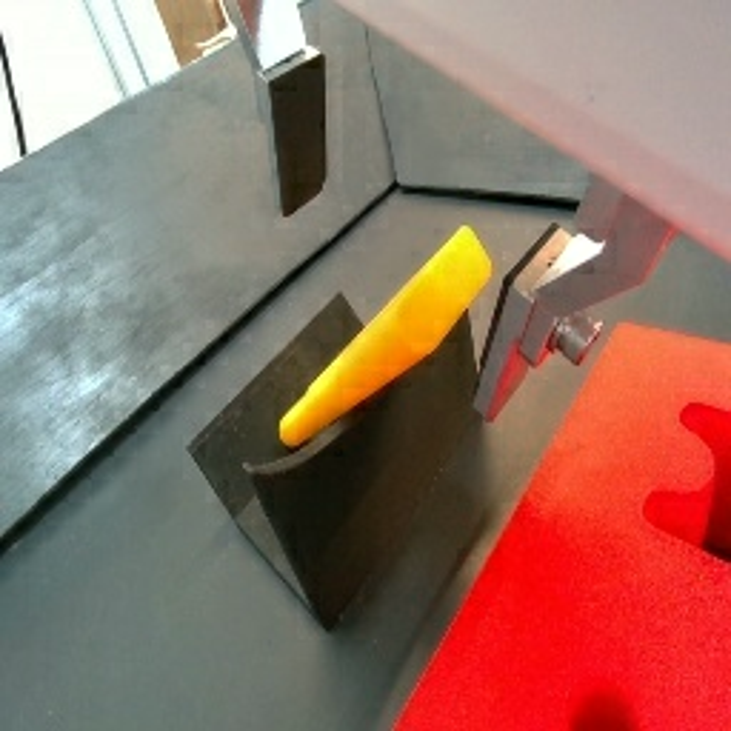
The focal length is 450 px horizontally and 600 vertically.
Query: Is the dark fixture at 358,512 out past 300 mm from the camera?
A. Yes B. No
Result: B. No
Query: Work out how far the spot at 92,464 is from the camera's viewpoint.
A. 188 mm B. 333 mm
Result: B. 333 mm
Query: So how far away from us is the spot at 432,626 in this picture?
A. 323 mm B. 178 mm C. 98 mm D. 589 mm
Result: B. 178 mm
